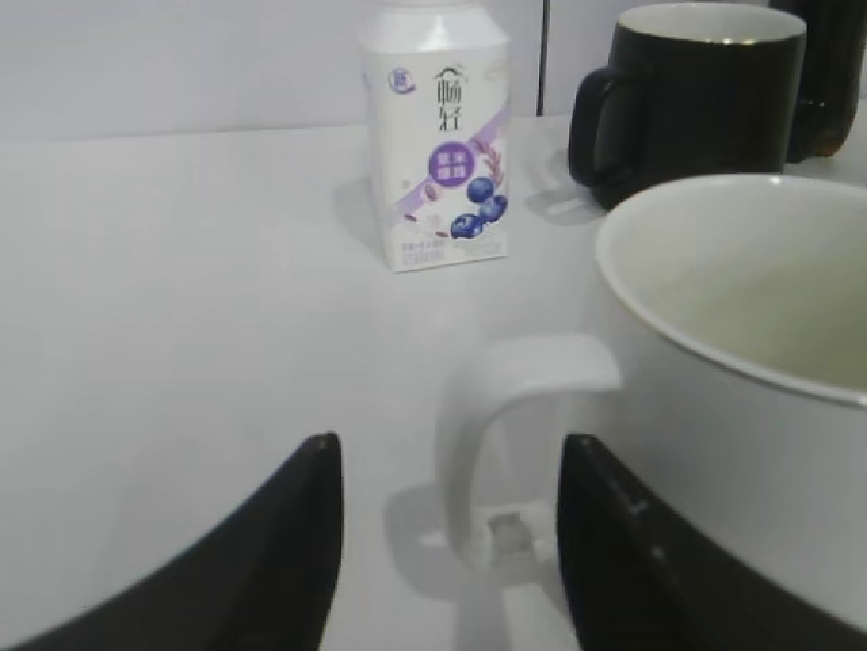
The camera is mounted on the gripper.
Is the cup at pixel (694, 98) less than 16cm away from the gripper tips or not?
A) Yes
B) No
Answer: B)
